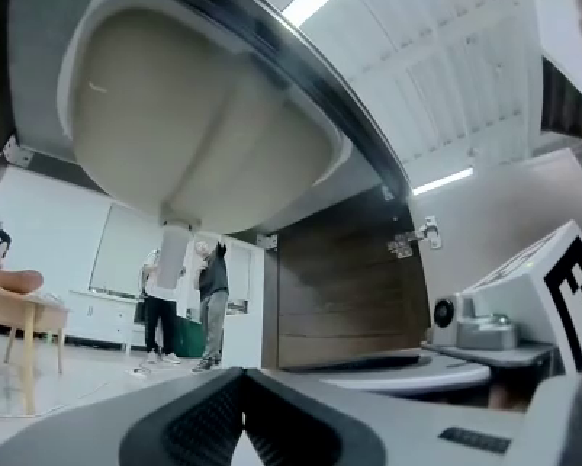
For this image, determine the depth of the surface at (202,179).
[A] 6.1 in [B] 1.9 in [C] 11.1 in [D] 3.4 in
C

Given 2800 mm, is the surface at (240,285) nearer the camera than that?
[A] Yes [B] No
B

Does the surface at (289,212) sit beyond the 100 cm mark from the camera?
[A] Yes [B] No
B

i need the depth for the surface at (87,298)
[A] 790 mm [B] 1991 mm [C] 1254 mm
B

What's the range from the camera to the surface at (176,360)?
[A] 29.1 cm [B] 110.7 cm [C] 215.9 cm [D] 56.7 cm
C

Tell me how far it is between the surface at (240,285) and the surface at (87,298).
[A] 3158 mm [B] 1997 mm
A

